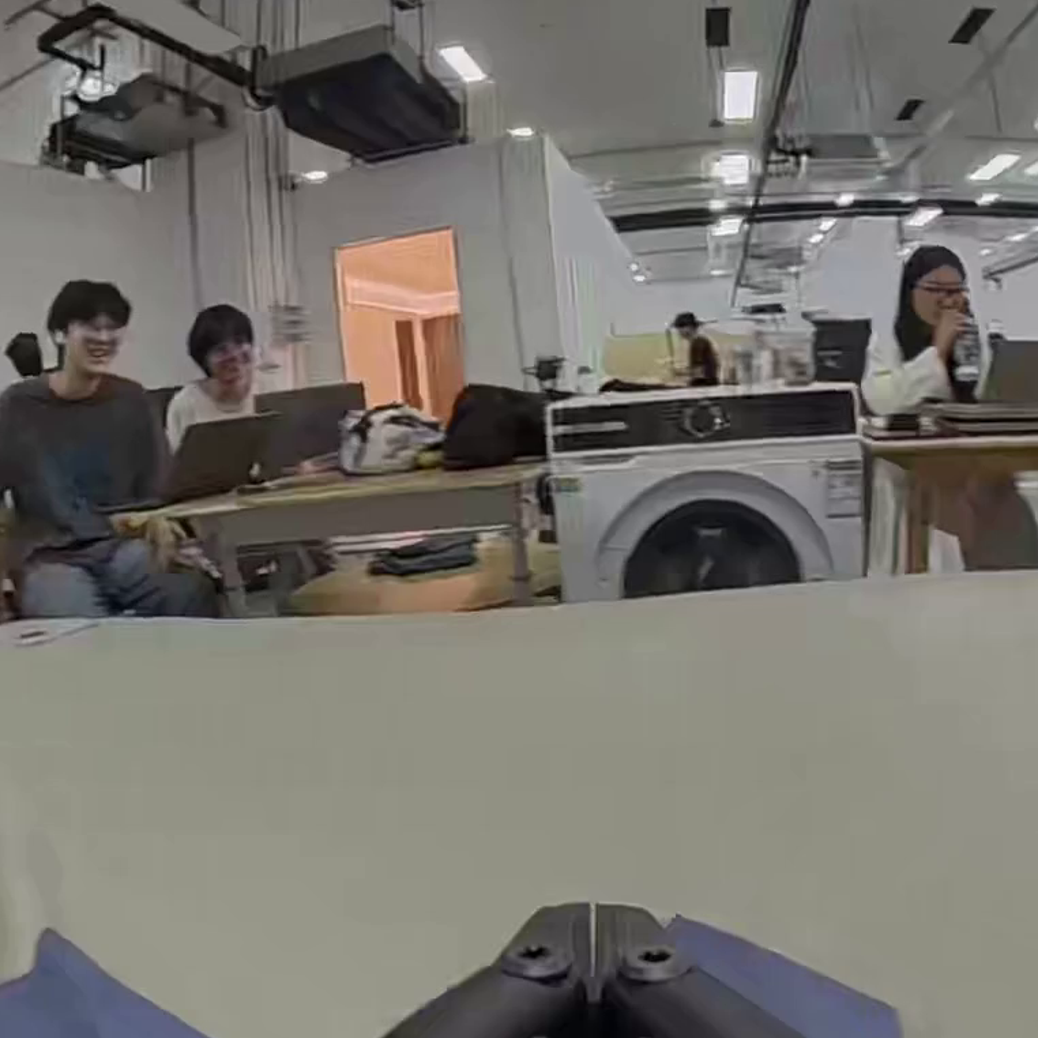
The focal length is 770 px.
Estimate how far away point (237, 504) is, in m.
1.489
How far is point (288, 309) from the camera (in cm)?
611.9
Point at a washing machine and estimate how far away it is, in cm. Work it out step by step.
Location: (719, 482)
Edge pixels: (554, 501), (863, 473)
Span in the image = sqrt((863 - 554)**2 + (501 - 473)**2) = 310 px
Actual span ~ 59.0 cm
Depth = focal length * actual span / span in the image = 770 * 59.0 / 310 = 146.5 cm
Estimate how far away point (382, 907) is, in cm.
44.5
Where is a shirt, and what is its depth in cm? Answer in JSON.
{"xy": [75, 461], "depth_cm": 170.2}
